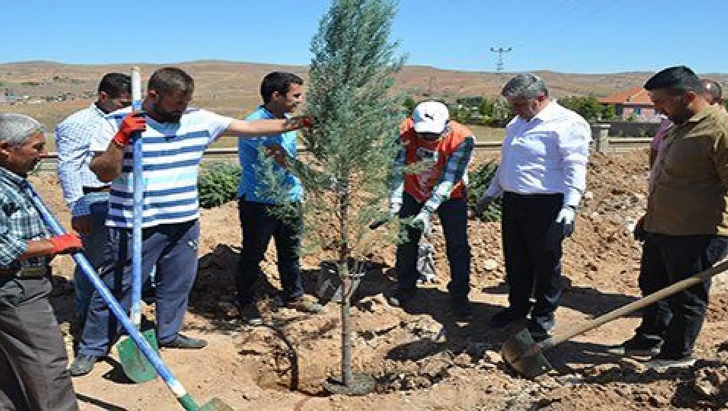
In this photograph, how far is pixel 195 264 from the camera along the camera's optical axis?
495 centimetres

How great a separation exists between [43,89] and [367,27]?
2765 inches

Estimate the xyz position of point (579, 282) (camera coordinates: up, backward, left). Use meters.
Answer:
(-0.73, -6.76, -2.02)

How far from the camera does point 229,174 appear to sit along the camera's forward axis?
31.3ft

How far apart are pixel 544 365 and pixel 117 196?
9.40 feet

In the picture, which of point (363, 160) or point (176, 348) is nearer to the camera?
point (363, 160)

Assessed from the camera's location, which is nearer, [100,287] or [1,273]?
[1,273]

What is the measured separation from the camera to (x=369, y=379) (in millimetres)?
4812

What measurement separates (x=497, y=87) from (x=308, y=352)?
73797 mm

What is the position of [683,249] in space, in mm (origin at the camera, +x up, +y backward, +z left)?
(-262, -4246, -1888)

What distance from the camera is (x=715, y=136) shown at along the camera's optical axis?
3.96 m

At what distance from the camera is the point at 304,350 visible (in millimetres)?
5258

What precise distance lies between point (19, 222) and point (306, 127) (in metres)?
1.65

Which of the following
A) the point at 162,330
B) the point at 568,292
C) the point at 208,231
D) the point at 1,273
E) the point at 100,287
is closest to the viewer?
the point at 1,273

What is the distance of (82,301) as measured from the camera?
5.18 metres

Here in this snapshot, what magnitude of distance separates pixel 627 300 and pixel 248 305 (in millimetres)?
3251

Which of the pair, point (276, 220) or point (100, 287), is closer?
point (100, 287)

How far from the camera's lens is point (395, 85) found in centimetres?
424

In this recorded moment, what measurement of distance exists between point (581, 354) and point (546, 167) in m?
1.34

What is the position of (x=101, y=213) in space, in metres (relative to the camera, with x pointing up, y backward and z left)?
(-0.06, -4.98, 1.81)

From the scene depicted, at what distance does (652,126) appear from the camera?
85.1 ft

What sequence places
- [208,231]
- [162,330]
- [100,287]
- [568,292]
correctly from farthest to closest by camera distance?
[208,231] → [568,292] → [162,330] → [100,287]

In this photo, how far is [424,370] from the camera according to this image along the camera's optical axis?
485 centimetres
